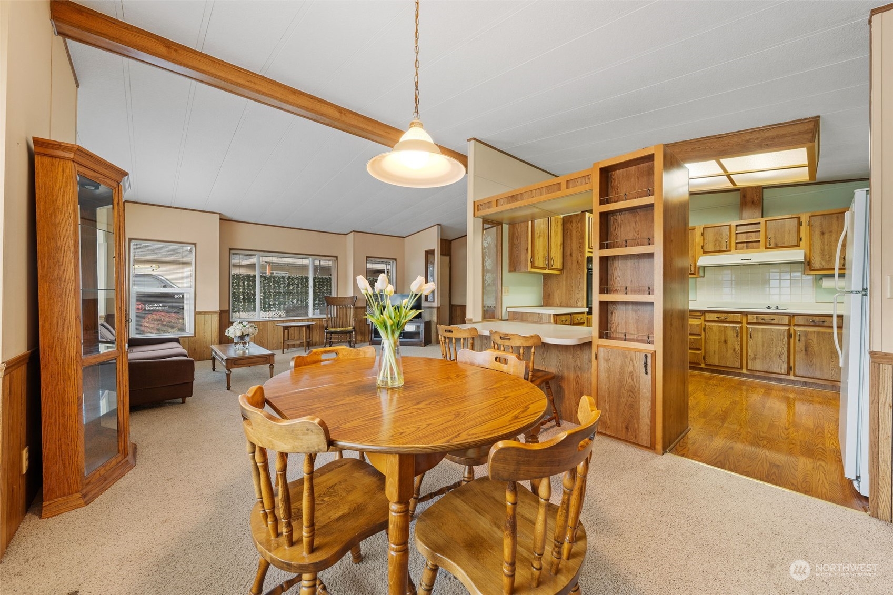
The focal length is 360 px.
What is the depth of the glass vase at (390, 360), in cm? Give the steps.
Opposite edges: (390, 340), (389, 388)
Actual size ≈ 21.6 cm
Size in the image = √((390 − 389)² + (388 − 340)²) = 48 px
Distance from the camera = focal length × actual size / size in the image = 360 × 21.6 / 48 = 162.0 cm
